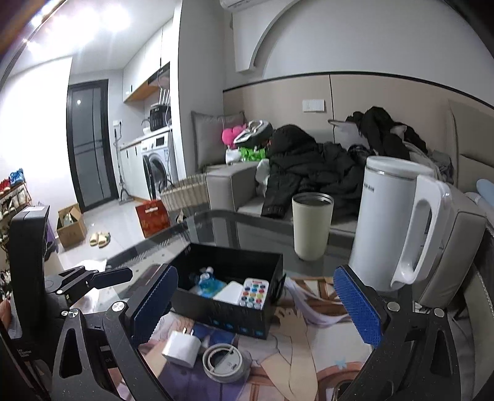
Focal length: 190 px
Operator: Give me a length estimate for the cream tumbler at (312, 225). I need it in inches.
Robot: 5.8 inches
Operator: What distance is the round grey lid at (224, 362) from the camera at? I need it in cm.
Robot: 17.5 centimetres
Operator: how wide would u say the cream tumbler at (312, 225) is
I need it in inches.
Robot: 2.9 inches
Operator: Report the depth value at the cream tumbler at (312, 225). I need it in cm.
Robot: 34.5 centimetres
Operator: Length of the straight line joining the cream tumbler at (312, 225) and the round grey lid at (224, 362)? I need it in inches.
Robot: 10.8 inches
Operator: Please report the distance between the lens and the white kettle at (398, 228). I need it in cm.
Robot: 23.0 centimetres
